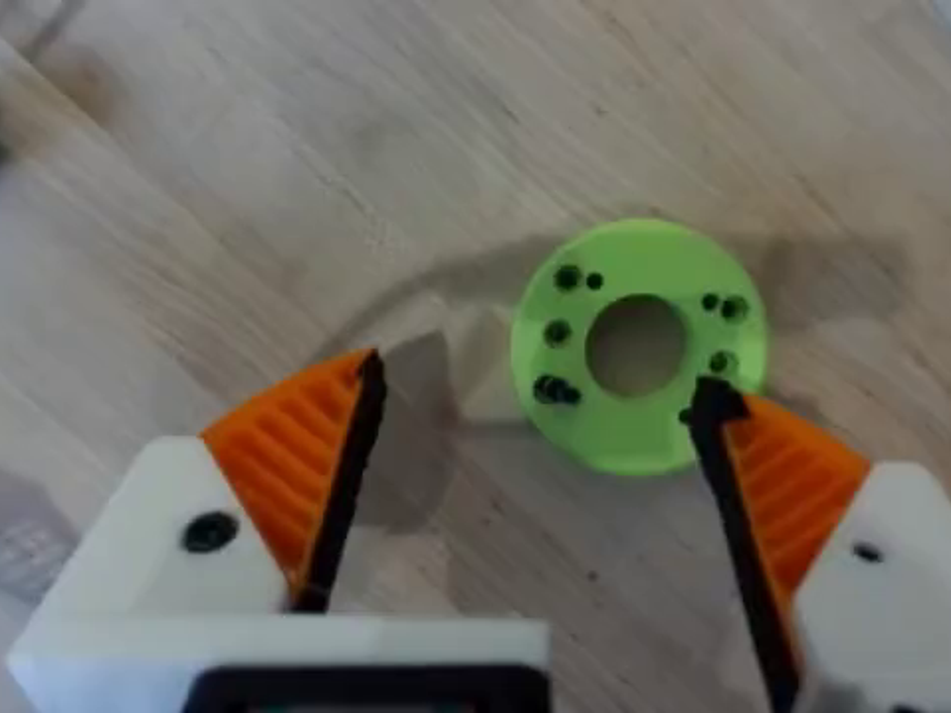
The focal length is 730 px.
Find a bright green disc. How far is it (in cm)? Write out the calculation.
Position in the image: (650, 258)
Endpoints: (548, 436), (723, 250)
Size in pixels = √((723 − 548)² + (436 − 250)²) = 255 px
Actual size ≈ 8.6 cm
Depth = focal length × actual size ÷ size in pixels = 730 × 8.6 ÷ 255 = 24.6 cm
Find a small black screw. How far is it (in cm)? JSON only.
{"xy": [567, 276], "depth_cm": 25.0}
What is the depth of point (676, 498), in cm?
26.9
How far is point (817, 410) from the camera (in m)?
0.27
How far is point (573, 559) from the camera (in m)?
0.27
